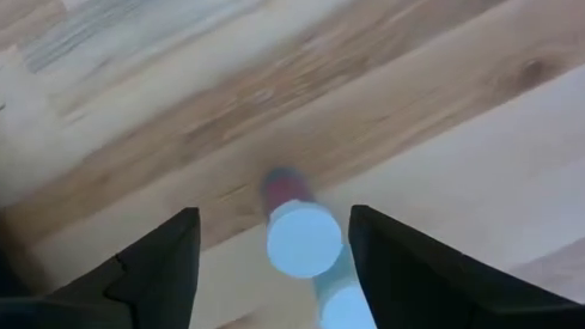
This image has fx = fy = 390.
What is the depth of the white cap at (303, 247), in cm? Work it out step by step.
Real size ≈ 2.7 cm
Edge pixels: (298, 278), (311, 203)
Size in the image = √((311 − 298)² + (278 − 203)²) = 76 px
Depth = focal length × real size / size in the image = 390 × 2.7 / 76 = 13.9 cm
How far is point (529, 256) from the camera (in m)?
0.205
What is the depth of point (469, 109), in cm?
18.7
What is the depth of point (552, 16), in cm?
17.8
